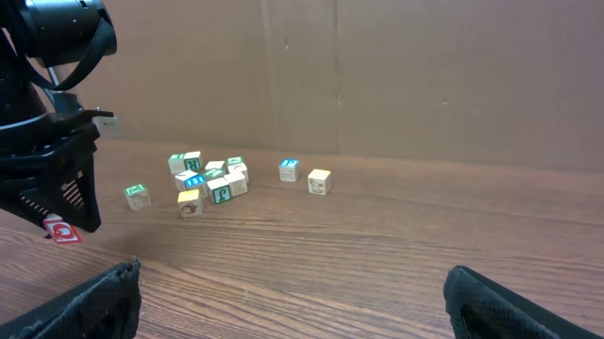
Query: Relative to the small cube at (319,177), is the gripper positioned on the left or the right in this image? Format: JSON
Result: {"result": "left"}
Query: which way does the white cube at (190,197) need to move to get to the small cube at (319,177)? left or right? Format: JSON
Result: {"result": "right"}
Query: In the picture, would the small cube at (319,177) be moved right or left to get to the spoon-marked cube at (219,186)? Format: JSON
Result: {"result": "left"}
